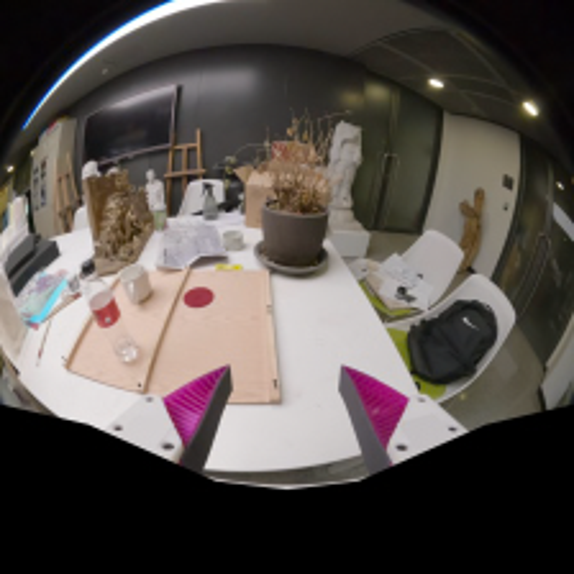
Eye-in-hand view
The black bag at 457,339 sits 27 inches from the camera.
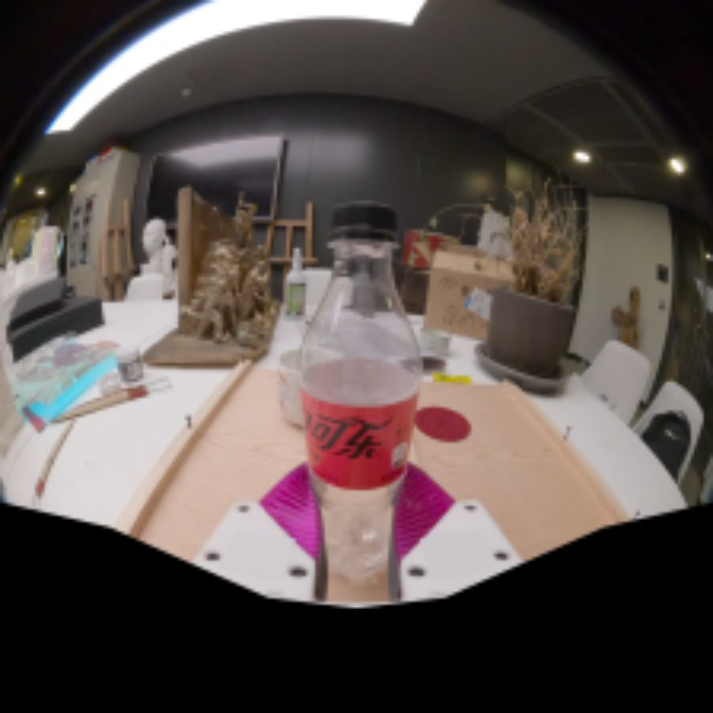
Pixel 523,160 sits 87 inches from the camera.
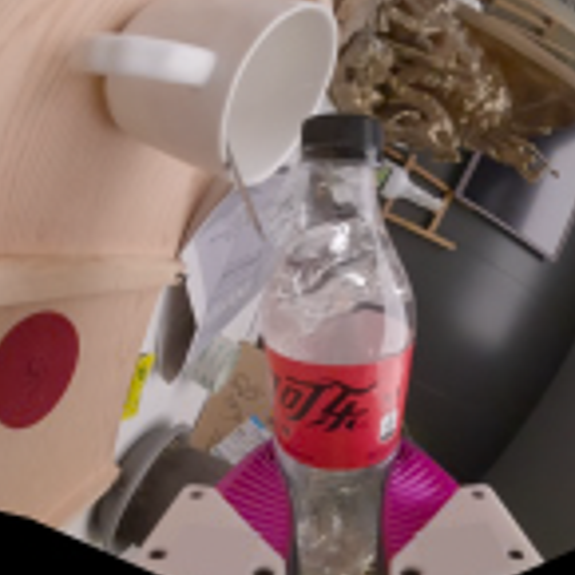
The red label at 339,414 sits 4 inches from the camera.
